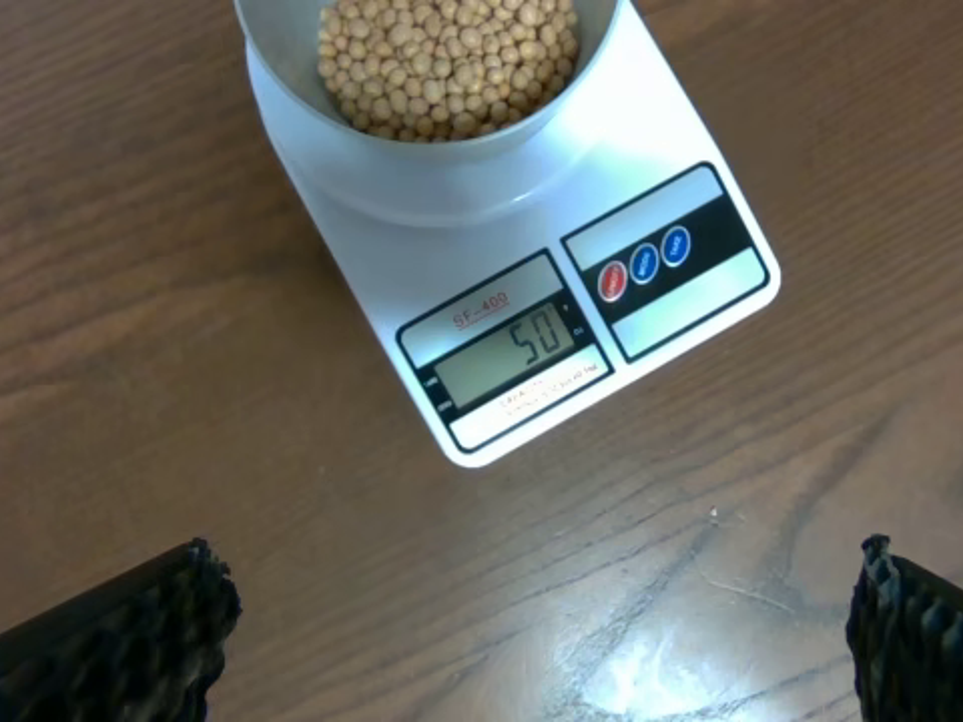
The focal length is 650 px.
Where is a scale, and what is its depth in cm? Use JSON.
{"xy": [673, 121], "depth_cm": 25.5}
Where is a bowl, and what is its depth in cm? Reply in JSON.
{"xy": [442, 81], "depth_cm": 22.2}
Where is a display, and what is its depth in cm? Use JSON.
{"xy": [512, 345], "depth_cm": 25.0}
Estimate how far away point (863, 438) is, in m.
0.270
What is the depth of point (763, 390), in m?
0.270
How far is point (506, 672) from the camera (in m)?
0.258
